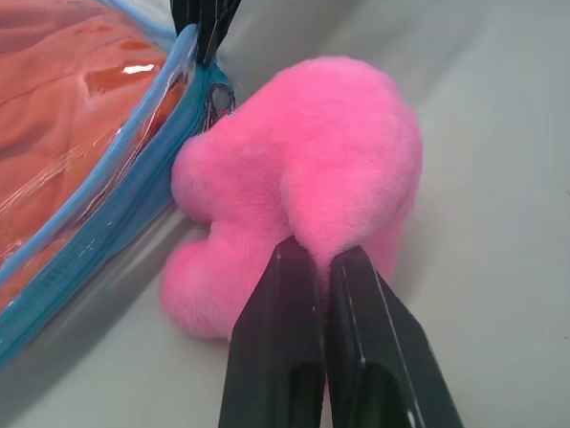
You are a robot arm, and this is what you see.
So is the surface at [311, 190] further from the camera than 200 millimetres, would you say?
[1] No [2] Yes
1
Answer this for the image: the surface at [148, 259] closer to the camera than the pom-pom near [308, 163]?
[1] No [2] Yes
1
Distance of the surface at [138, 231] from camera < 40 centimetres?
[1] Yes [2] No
1
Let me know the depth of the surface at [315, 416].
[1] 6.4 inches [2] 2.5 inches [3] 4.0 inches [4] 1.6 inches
2
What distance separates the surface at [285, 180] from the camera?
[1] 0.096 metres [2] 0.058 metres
1
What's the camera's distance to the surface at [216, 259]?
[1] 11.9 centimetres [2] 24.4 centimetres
1
